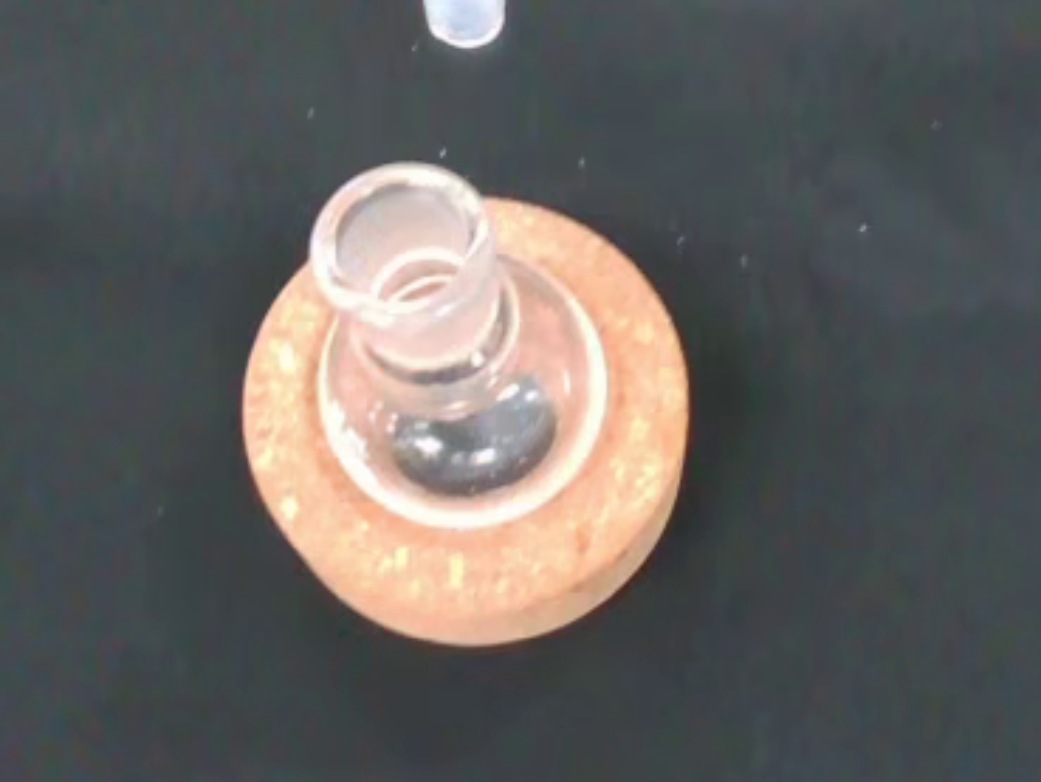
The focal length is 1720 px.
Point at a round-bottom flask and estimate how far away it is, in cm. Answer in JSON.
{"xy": [464, 362], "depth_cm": 26.8}
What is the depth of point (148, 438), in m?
0.33
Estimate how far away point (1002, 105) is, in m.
0.36
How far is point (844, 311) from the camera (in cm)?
34.2
